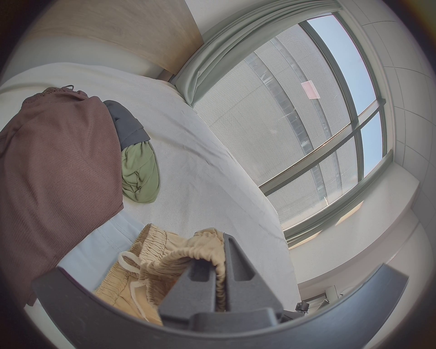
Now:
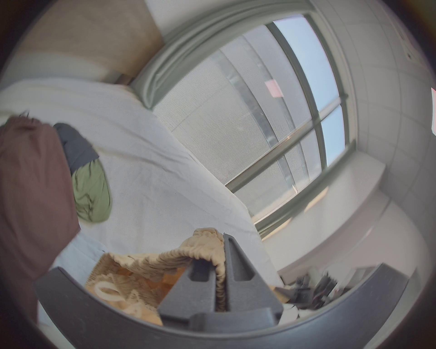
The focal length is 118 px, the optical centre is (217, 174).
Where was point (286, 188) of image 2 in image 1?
[317, 199]
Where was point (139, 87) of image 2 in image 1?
[180, 84]
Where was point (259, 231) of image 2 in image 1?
[287, 239]
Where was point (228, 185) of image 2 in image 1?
[261, 188]
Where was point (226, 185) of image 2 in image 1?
[259, 187]
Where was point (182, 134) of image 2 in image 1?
[221, 132]
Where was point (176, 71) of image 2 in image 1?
[218, 69]
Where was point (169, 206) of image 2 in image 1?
[212, 198]
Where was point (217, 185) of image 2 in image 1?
[252, 186]
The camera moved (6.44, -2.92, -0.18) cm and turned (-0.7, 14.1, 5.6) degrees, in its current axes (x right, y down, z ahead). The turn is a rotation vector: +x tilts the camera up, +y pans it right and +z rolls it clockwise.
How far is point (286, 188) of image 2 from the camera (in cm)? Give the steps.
In image 1: (317, 199)
Lens distortion: too large to triangulate
Depth by eye ≈ 178.0 cm
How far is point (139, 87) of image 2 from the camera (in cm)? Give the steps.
In image 1: (180, 84)
Lens distortion: too large to triangulate
Depth by eye ≈ 69.6 cm
